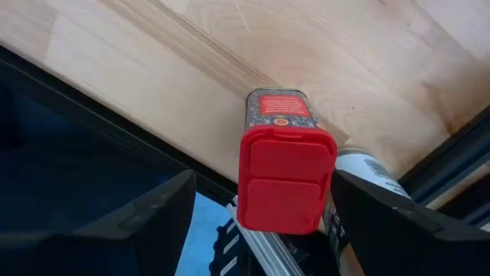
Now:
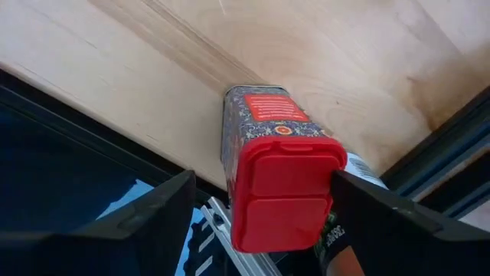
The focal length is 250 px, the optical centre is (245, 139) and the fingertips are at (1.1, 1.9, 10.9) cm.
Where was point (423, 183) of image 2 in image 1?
[443, 185]
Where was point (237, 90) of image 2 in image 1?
[256, 92]
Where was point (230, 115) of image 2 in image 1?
[247, 115]
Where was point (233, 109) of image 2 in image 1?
[249, 108]
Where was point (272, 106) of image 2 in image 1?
[280, 104]
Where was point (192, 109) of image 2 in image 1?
[218, 113]
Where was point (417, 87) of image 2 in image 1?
[433, 92]
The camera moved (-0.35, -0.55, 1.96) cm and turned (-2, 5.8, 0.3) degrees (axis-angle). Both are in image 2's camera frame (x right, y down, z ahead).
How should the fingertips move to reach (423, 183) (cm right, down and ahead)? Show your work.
Match in image 1: (443, 185)
Lens distortion: small
Corrected for the turn = (443, 185) rotated by (2, -5.8, -0.3) degrees = (404, 172)
Disparity in x = 404 - 423 = -19 px
Pixels from centre = 404 - 245 = 159 px
Depth = (focal length * move right - pixels from centre * move ahead) / disparity = (250 * (-0.35) - 159 * 1.96) / (-19) = (-87.5 - 311.64) / (-19) = -399.14 / (-19) = 21.0 cm
Right of the camera = (x - centre x) * depth / focal length = (423 - 245) * 21.0 / 250 = 15.0 cm
Down from the camera = (y - centre y) * depth / focal length = (183 - 139) * 21.0 / 250 = 3.7 cm
Offset = (right, down, depth) - fingertips = (15.0, 3.7, 21.0) - (1.1, 1.9, 10.9) = (13.9, 1.8, 10.1) cm
Would closing now pinch that exact spot? no
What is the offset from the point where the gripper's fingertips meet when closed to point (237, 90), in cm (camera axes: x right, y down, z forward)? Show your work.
Match in image 1: (256, 92)
Lens distortion: small
Corrected for the turn = (256, 92) rotated by (2, -5.8, -0.3) degrees = (230, 83)
Disparity in x = 230 - 237 = -7 px, too small to triangulate
Depth ≈ 17.2 cm
Right of the camera = (x - centre x) * depth / focal length = (237 - 245) * 17.2 / 250 = -0.6 cm
Down from the camera = (y - centre y) * depth / focal length = (90 - 139) * 17.2 / 250 = -3.4 cm
Offset = (right, down, depth) - fingertips = (-0.6, -3.4, 17.2) - (1.1, 1.9, 10.9) = (-1.7, -5.3, 6.3) cm
Would closing now pinch that exact spot? no
